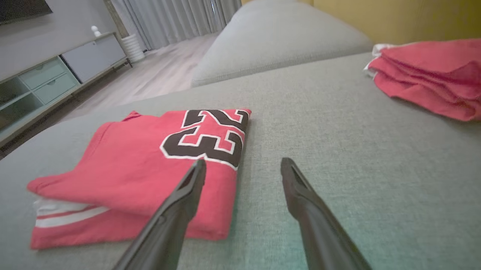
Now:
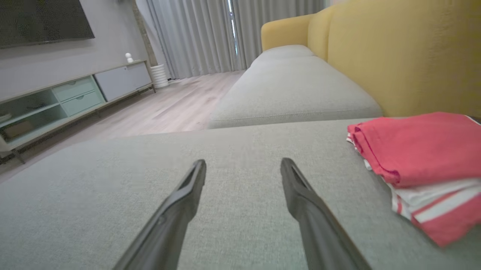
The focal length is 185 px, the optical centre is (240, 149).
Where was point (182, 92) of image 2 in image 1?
[160, 63]
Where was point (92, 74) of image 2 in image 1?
[59, 54]
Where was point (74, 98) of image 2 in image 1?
[46, 84]
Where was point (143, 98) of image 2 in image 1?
[120, 75]
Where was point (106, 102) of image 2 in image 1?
[80, 84]
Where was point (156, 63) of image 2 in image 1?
[127, 33]
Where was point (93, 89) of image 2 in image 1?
[64, 72]
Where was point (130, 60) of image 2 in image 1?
[97, 33]
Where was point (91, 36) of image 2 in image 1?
[48, 11]
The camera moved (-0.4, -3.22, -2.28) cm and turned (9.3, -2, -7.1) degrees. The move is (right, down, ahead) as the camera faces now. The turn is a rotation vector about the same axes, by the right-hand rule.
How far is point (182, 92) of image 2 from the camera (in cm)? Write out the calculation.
In image 1: (160, 63)
Lens distortion: small
Without the rotation = (160, 63) rotated by (-9.3, 2, 7.1) degrees = (181, 90)
Shift in y = 90 - 92 = -2 px, too small to triangulate
Depth by eye ~ 263.4 cm
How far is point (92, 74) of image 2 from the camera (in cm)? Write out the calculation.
In image 1: (59, 54)
Lens distortion: too large to triangulate
Depth by eye ~ 193.0 cm
